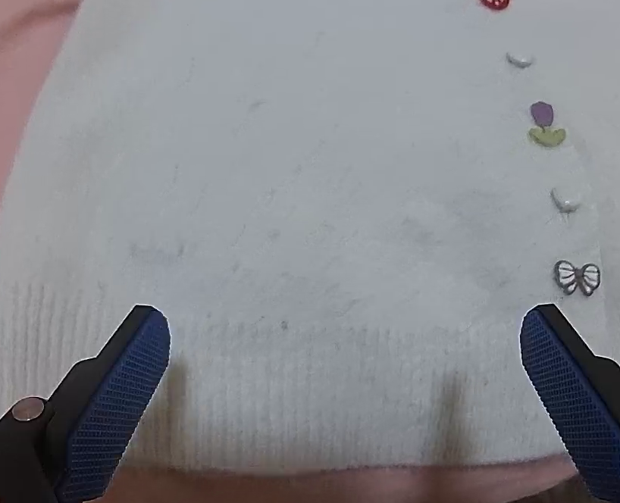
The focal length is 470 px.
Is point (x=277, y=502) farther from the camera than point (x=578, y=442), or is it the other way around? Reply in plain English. Between point (x=277, y=502) and point (x=578, y=442), the more distant from the lens is point (x=277, y=502).
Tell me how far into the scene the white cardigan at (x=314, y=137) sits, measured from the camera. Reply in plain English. The range from the camera to the white cardigan at (x=314, y=137) is 19.3 cm.
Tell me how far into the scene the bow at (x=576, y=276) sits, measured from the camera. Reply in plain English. The bow at (x=576, y=276) sits 17.7 cm from the camera.
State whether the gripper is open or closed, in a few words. The gripper is open.
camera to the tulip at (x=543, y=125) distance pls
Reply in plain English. The estimated depth of the tulip at (x=543, y=125) from the camera is 20.6 cm.
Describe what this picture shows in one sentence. A white knitted garment with small decorative buttons lies on a pink surface, with two black and blue gripper fingers at the lower edges of the view.
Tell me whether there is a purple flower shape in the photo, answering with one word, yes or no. Yes
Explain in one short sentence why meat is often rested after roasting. Resting lets the juices settle so the meat stays moist when it is cut.
